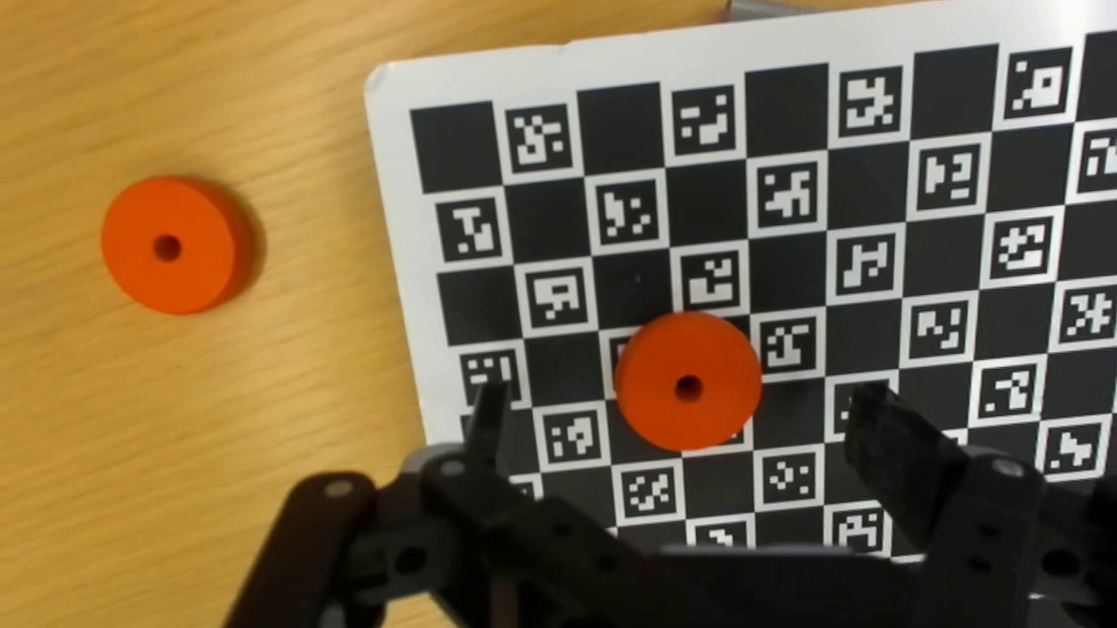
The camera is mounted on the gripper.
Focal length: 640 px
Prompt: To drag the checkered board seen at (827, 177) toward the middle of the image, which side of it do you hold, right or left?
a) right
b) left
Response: b) left

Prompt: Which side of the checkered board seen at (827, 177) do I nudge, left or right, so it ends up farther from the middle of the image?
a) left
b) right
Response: a) left

